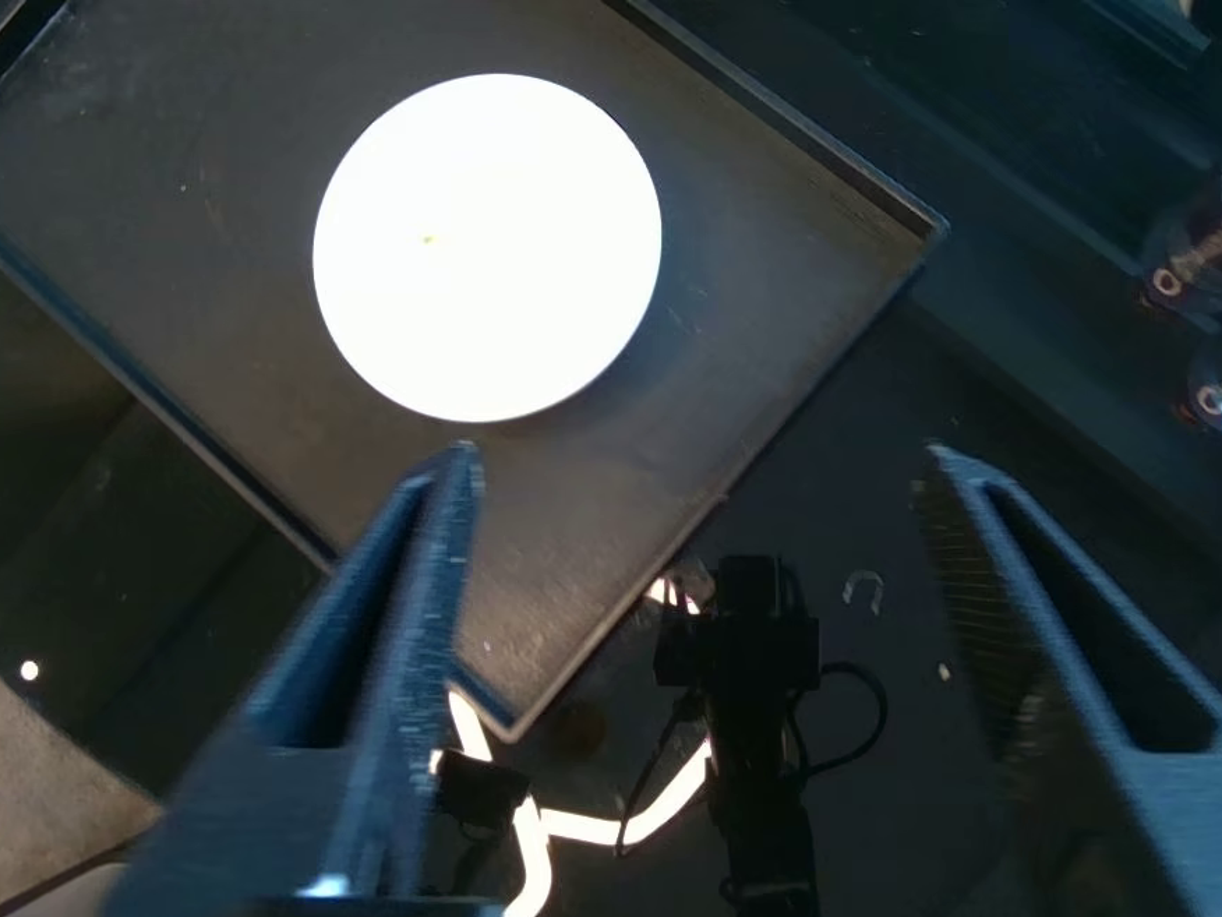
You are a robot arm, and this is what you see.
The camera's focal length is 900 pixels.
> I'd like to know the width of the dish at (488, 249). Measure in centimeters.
about 12.3 centimeters
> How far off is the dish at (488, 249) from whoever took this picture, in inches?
about 12.7 inches
